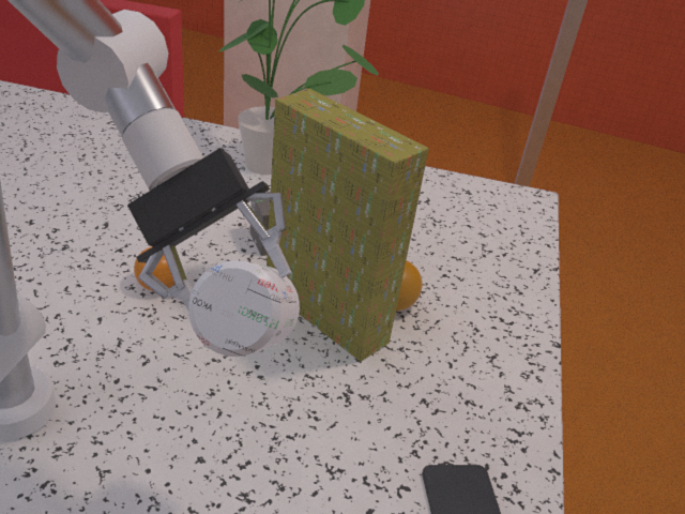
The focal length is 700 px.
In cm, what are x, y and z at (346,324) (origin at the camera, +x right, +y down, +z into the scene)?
(0.5, 9.0, 92.3)

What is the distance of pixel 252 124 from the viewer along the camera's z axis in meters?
1.247

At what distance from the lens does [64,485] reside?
73.1 centimetres

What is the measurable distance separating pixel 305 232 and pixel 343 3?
40.8 centimetres

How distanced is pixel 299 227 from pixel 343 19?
1.194 ft

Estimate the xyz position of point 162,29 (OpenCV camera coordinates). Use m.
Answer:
(-0.477, -0.602, 1.820)

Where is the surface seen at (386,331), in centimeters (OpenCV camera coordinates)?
(6.0, 10.0, 94.3)

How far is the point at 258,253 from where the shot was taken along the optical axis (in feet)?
3.610

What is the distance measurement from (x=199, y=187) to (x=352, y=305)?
353 millimetres

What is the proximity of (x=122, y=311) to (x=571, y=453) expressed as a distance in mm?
1228

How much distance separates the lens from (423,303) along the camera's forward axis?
41.14 inches

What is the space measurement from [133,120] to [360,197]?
0.300 m

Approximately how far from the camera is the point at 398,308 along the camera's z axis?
99.7 cm

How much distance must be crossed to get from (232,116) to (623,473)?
150.6 cm

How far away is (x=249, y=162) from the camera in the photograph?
1.288m

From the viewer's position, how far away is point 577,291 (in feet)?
7.430

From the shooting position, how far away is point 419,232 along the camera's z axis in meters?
1.196

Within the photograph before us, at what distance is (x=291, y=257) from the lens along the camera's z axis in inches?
37.55
